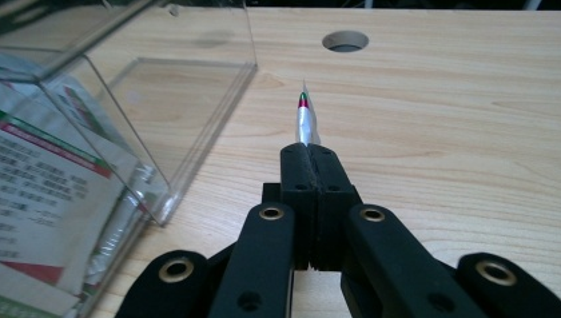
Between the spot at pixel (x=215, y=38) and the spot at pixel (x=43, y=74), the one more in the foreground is the spot at pixel (x=43, y=74).
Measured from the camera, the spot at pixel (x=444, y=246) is 159 millimetres away.
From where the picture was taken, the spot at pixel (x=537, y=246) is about 153 millimetres away.
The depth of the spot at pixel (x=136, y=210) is 168 millimetres.
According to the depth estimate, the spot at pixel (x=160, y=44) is 159 millimetres from the camera.
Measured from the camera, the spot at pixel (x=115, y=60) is 132 millimetres away.
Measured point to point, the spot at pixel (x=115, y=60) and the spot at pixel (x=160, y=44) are 34 millimetres apart.
